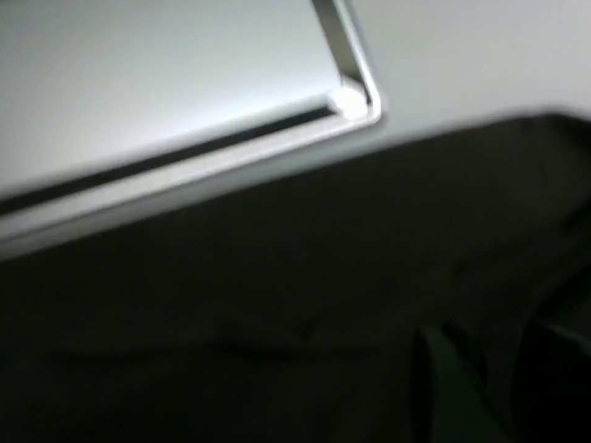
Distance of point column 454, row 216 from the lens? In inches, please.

11.3 inches.

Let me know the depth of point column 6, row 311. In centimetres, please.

21.0 centimetres.

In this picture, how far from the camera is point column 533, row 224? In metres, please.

0.304 metres.

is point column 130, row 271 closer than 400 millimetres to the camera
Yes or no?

Yes.

